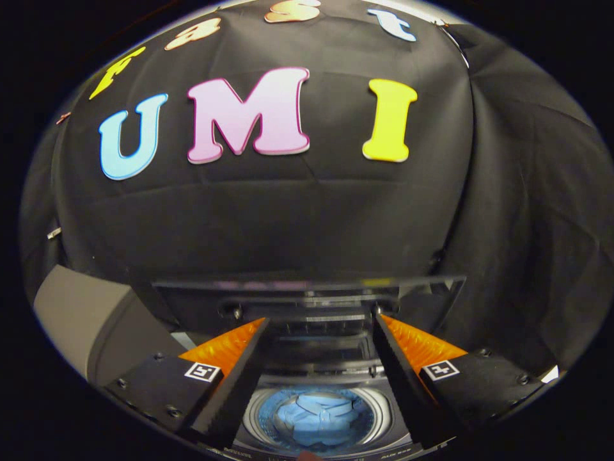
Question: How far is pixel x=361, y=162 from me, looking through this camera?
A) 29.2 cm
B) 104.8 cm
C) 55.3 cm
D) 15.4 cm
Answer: C

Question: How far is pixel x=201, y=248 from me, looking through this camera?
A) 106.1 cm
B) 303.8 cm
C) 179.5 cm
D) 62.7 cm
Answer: D

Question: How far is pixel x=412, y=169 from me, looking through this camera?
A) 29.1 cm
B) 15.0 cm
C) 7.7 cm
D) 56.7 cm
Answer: D

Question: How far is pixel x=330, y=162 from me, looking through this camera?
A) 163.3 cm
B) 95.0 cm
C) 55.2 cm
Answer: C

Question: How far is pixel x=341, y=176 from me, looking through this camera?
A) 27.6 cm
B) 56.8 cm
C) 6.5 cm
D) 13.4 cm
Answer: B

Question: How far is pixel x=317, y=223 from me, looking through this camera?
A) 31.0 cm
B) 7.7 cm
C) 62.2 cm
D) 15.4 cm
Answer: C

